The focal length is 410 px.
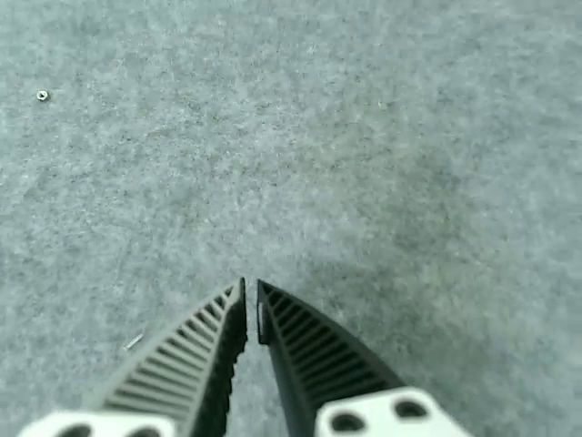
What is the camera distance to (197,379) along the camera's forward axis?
84mm

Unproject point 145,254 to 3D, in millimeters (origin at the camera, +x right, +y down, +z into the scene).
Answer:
(-68, 17, 194)

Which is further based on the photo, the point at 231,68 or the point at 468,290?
the point at 231,68

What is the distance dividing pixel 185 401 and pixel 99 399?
1.6cm

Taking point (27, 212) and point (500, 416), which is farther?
point (27, 212)

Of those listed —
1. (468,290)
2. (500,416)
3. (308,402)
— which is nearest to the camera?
(308,402)

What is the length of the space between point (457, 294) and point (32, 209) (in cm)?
20.6

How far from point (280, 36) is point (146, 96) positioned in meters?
0.09

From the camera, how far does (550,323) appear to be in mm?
184

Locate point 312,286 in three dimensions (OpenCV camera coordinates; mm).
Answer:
(10, 31, 189)

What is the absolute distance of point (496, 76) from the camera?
0.777ft

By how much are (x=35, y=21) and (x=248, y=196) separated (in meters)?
0.18

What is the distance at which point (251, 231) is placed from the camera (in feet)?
0.65

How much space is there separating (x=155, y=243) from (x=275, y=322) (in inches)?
4.39

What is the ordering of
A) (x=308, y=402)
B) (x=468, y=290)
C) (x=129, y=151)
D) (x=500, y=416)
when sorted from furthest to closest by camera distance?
(x=129, y=151), (x=468, y=290), (x=500, y=416), (x=308, y=402)

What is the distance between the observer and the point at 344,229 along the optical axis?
0.654ft

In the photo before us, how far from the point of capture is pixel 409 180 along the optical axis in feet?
0.69

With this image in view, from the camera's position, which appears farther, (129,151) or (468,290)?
(129,151)

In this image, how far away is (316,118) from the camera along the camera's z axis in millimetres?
223

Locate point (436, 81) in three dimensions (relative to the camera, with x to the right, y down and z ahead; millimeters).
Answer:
(83, -78, 234)

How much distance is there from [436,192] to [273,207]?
8.3 centimetres

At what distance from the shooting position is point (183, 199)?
0.20 m

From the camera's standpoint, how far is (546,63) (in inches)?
9.50
